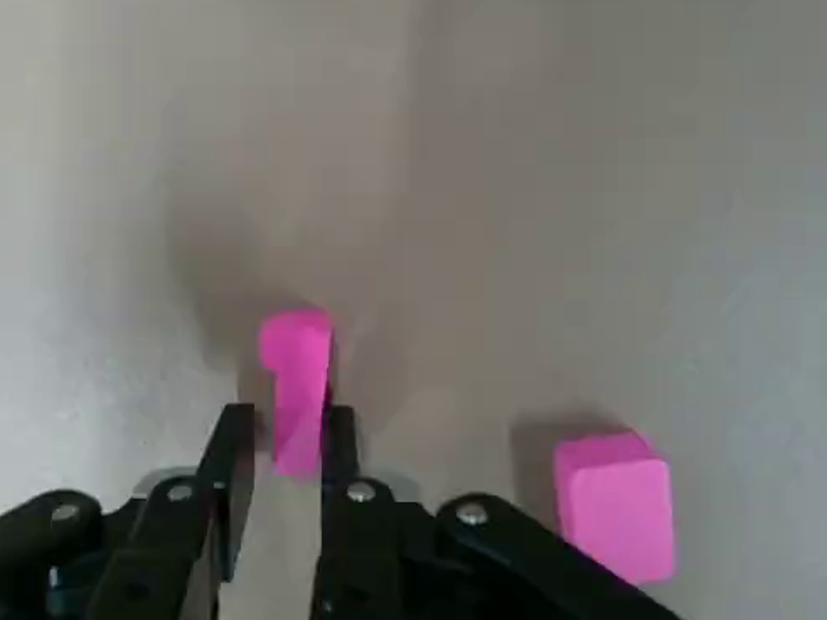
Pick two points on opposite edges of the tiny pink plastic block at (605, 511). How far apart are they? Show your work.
True size: about 2.5 cm
Endpoints: (559, 517), (671, 504)
Apparent size = sqrt((671 - 559)^2 + (517 - 504)^2) = 113 px
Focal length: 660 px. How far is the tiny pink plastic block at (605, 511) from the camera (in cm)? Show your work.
Depth = focal length * true size / apparent size = 660 * 2.5 / 113 = 14.6 cm
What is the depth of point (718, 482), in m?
0.16
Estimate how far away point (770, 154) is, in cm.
14.7
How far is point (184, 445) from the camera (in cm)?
16.8
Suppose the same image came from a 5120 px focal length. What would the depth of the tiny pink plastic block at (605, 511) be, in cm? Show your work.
Depth = focal length * true size / apparent size = 5120 * 2.5 / 113 = 113.3 cm
